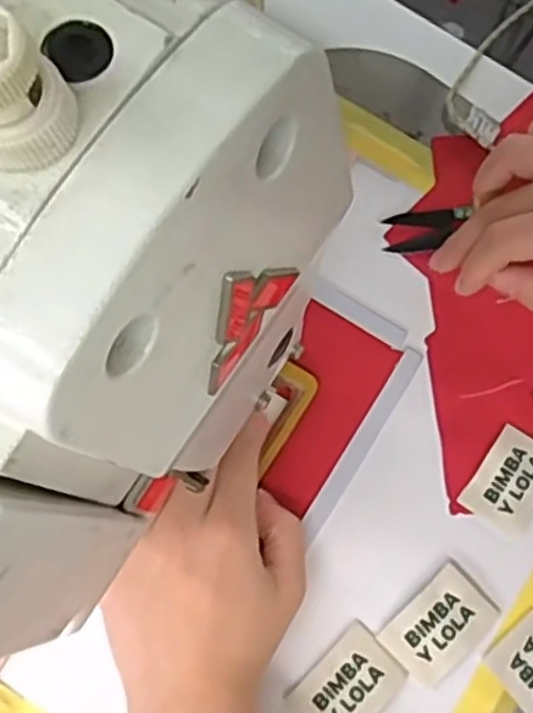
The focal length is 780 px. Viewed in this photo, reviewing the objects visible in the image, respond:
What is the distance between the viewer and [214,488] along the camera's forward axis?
32.5cm

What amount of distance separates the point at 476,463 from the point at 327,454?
7.5 centimetres

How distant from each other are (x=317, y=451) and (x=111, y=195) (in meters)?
0.253

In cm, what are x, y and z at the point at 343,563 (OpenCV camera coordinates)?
(3.8, 10.0, 36.8)

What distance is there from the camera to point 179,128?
0.143 m

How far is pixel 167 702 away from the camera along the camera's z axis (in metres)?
0.312

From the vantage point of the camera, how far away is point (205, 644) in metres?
0.317

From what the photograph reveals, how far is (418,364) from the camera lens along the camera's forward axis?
1.275ft

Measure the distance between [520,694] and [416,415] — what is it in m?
0.140

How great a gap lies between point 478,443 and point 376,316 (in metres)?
0.084

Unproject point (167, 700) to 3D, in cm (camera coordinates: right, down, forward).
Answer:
(-3.8, 13.8, 31.2)

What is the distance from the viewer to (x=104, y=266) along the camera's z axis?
0.139 m

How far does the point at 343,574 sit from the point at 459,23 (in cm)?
31.1

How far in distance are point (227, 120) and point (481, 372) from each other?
0.891 ft

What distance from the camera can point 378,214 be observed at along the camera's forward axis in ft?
1.353

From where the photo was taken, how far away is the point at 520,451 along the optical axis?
370mm

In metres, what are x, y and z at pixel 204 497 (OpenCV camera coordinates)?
(-0.024, 0.059, 0.324)

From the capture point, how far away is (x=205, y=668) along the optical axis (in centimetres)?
31.5
